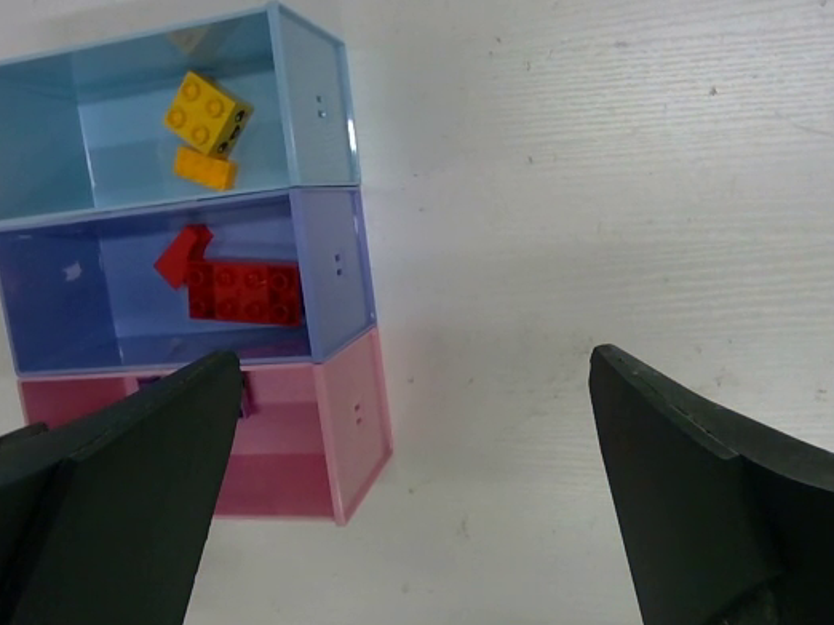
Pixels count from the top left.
Question: How much left-right adjustment before the fingers are lined up with the small red lego seen at (x=189, y=243)? No need to be exact.
Answer: left 12 centimetres

Question: What lateral offset separates the yellow brick seen at (x=206, y=115) from the gripper's fingertips? No need to be exact.
Answer: left 11 centimetres

Question: Approach-axis distance from fingertips to the small red lego seen at (x=189, y=243), please. No need to be exact.
Answer: about 15 centimetres

